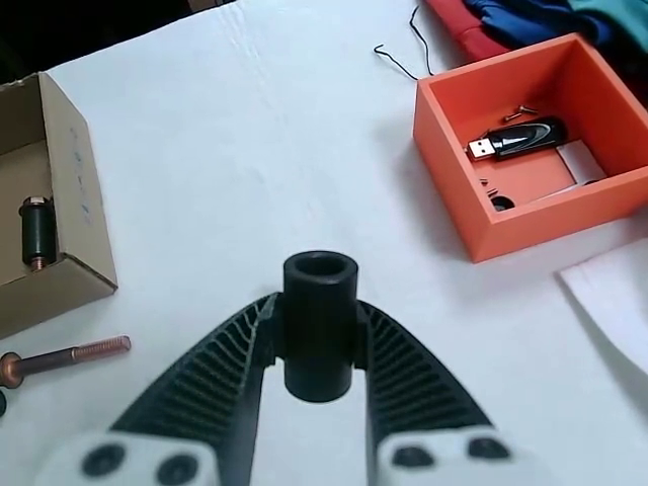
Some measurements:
Query: Checking: how far is point (312, 113) from my camera right now?
a) 12.9in
b) 28.4in
Result: a
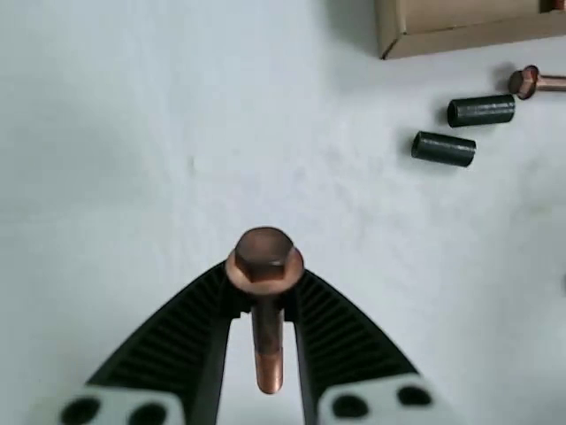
Query: Checking: how far is point (166, 166) from my camera right now?
a) 5.5in
b) 1.5in
c) 2.9in
d) 10.7in
Result: d
